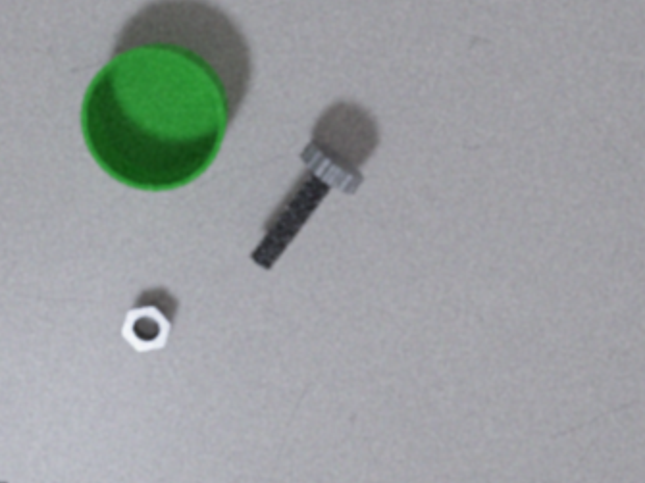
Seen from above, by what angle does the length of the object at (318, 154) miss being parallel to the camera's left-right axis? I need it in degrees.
roughly 54 degrees

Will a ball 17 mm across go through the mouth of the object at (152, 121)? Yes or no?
yes

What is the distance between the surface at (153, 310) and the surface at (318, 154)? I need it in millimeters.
roughly 54 mm

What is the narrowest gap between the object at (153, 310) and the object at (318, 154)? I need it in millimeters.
roughly 25 mm

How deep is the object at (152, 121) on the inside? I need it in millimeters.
roughly 11 mm

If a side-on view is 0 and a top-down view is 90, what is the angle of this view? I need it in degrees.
roughly 71 degrees

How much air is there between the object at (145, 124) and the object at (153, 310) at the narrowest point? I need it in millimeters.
roughly 30 mm

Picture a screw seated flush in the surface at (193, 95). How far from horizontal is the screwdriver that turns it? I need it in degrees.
roughly 90 degrees

